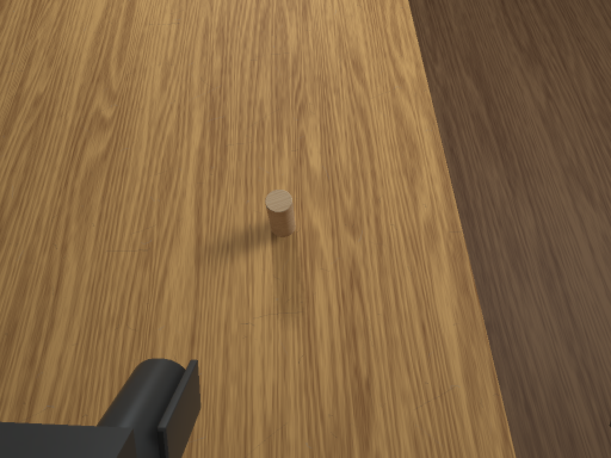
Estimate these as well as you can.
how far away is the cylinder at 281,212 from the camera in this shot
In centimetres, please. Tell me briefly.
Looks like 34.6 cm.

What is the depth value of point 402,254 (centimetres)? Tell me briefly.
37.0 cm or so.

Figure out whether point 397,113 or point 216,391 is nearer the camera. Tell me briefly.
Looks like point 216,391.

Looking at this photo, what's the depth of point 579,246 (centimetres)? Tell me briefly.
110.9 cm from the camera.

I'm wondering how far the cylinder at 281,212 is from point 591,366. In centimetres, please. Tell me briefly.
It comes to 94.9 cm.

